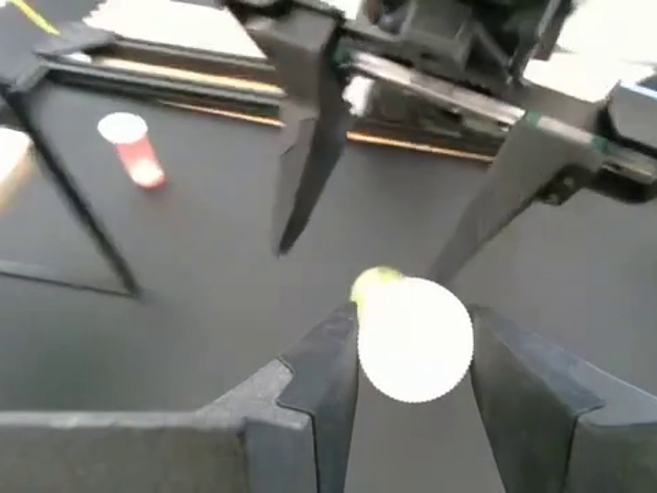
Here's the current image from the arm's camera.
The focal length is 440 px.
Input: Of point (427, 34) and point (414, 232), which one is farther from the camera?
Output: point (414, 232)
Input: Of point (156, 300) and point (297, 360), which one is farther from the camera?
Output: point (156, 300)
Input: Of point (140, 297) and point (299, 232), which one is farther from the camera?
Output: point (140, 297)
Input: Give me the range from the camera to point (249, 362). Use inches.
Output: approximately 12.5 inches
